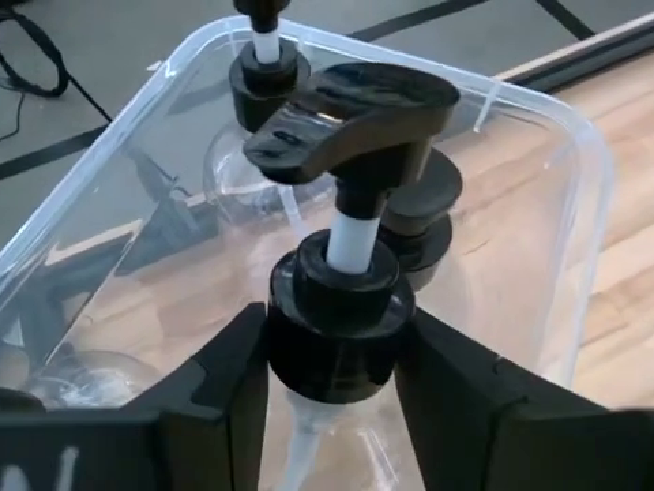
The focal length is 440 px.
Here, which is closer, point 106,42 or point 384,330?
point 384,330

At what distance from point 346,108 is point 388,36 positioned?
70.22 inches

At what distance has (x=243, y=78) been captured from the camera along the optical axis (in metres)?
0.160

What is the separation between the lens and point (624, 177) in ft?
1.149

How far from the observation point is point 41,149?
4.642 feet

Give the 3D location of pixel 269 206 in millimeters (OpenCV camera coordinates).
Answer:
(-28, -19, 212)

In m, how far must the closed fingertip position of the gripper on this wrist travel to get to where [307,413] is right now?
0.022

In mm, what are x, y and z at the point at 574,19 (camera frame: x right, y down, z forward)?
(921, -844, 1717)

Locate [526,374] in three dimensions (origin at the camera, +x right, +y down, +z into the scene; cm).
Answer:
(3.1, 2.0, 7.1)

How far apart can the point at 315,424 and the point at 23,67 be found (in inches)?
75.44

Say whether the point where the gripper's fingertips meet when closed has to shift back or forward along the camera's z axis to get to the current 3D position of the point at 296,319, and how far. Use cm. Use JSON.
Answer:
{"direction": "back", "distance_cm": 2.2}

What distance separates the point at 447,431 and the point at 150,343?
0.250 meters

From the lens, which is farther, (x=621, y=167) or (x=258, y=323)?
(x=621, y=167)

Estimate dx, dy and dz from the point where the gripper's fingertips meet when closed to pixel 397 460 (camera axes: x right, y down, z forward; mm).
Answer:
(38, 102, 143)

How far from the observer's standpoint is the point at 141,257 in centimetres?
30.5

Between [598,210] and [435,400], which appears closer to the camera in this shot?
[435,400]

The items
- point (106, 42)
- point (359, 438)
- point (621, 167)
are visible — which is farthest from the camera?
point (106, 42)

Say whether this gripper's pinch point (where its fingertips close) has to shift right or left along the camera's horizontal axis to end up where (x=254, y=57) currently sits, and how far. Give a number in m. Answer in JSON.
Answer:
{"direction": "left", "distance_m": 0.028}

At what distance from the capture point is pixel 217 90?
22.3cm

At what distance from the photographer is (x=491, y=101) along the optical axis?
0.613 ft

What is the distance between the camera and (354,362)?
0.295 ft

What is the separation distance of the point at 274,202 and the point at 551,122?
121mm

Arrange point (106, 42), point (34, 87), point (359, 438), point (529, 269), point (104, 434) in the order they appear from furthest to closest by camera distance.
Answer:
point (106, 42) > point (34, 87) > point (529, 269) > point (359, 438) > point (104, 434)

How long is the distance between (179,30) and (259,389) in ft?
6.238

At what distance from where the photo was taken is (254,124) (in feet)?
0.548

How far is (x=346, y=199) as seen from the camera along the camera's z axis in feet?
0.268
